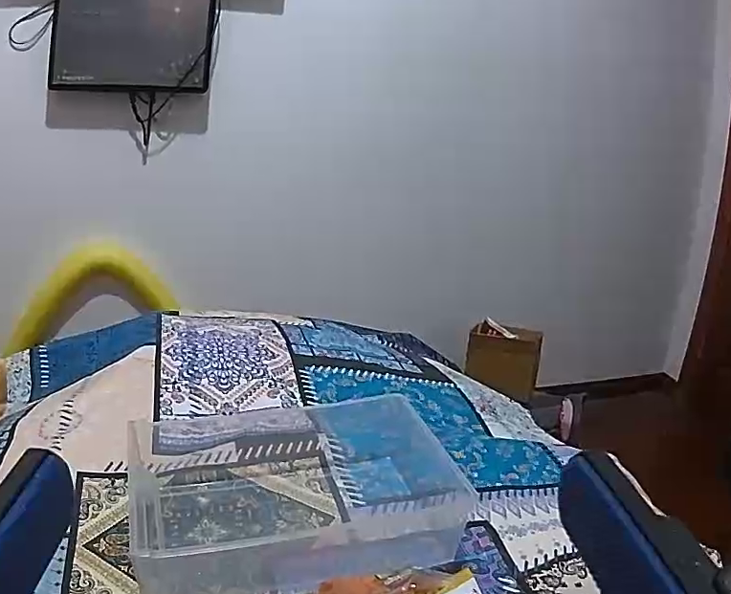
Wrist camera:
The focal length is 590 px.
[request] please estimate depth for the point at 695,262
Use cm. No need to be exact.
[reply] 211cm.
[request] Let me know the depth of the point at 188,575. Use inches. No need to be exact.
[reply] 14in.
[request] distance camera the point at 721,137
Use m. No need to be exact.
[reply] 1.94m.
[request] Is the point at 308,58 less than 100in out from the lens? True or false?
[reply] True.
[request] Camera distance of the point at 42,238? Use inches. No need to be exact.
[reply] 53in.
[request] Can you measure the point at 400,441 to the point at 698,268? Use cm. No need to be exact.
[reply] 204cm.
